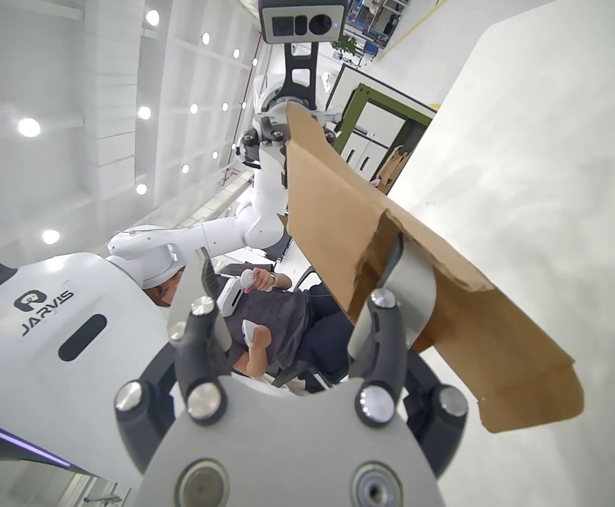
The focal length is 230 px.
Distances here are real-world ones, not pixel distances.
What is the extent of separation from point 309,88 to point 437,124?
0.38 meters

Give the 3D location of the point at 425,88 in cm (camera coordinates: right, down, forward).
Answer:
(115.3, -142.9, 205.4)

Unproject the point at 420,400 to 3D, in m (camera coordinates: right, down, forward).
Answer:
(0.038, 0.053, 0.070)

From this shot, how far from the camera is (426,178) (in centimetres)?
46.5

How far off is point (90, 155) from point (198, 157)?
7.962 ft

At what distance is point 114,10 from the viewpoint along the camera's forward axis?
9.376ft

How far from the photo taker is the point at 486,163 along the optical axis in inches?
12.57

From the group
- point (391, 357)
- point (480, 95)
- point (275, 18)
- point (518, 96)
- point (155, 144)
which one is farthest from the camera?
point (155, 144)

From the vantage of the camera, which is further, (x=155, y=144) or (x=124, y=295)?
(x=155, y=144)

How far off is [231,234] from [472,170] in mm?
451

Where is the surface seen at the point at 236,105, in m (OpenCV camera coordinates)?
(-1.866, -3.744, 6.245)

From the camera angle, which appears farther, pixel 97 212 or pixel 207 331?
pixel 97 212

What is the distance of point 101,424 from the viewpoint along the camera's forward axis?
253mm

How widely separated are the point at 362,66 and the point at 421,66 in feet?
9.53

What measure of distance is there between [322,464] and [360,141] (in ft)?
3.90

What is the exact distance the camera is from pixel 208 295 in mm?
92

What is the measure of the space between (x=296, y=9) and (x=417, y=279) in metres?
0.20

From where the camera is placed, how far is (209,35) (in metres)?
4.46

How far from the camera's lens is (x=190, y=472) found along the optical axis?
0.146ft

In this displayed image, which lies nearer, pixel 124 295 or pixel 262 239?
pixel 124 295

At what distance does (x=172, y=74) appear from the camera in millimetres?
4177

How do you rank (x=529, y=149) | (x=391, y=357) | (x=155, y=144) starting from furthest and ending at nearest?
1. (x=155, y=144)
2. (x=529, y=149)
3. (x=391, y=357)

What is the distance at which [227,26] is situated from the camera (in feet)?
15.51
